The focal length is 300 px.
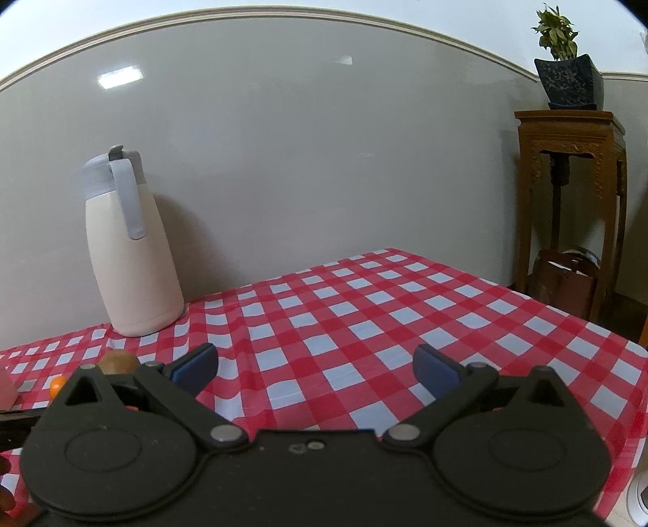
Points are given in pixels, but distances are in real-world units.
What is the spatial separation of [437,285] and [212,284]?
377 millimetres

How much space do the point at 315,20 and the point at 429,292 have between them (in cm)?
56.5

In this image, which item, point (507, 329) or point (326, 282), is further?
point (326, 282)

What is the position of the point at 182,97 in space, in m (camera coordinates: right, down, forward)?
(-0.230, -0.304, 0.416)

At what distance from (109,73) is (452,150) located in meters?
0.765

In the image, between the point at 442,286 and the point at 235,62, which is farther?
the point at 235,62

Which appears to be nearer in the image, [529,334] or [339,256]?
[529,334]

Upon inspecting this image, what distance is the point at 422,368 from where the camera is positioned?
117 millimetres

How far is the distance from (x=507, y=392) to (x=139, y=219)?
0.361m

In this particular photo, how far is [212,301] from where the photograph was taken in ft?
1.500

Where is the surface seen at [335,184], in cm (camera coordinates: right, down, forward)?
(3.7, -17.3, 56.2)

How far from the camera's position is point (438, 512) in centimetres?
3.4

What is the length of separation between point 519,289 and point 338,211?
61.7 centimetres

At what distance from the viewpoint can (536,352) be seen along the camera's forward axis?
224 mm

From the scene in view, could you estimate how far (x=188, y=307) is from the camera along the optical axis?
431 mm

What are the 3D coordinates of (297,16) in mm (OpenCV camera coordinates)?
(-37, -514, 436)

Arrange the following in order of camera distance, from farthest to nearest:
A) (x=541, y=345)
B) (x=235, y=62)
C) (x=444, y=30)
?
(x=444, y=30)
(x=235, y=62)
(x=541, y=345)

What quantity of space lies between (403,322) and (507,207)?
28.35 inches

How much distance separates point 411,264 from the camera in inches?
19.61

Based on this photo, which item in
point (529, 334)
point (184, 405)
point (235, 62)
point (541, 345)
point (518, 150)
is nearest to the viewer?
point (184, 405)

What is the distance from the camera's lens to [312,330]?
0.344m

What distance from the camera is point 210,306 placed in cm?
43.9

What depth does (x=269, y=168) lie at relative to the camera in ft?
1.667
